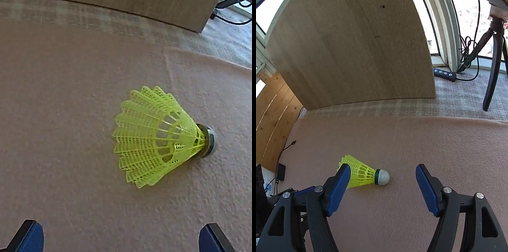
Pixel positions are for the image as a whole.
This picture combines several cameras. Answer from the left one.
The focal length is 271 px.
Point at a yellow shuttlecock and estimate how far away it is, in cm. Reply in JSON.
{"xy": [158, 138], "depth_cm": 15.7}
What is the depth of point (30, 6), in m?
0.24
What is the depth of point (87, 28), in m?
0.25
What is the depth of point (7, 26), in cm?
21.5
